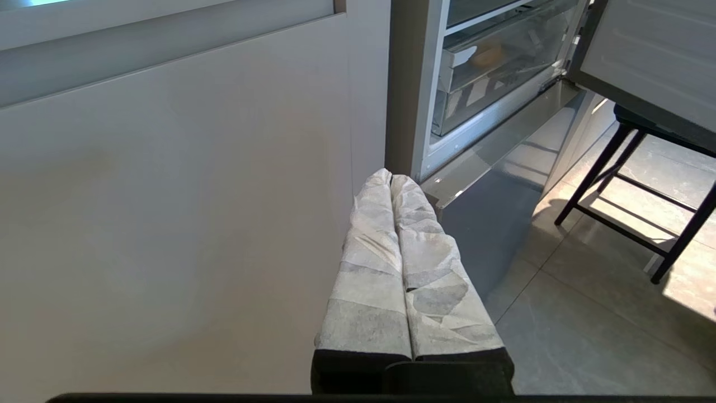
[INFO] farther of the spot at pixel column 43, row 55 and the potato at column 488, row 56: The potato at column 488, row 56.
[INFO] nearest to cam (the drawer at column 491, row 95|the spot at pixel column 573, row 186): The drawer at column 491, row 95.
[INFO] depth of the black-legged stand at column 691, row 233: 47.7 inches.
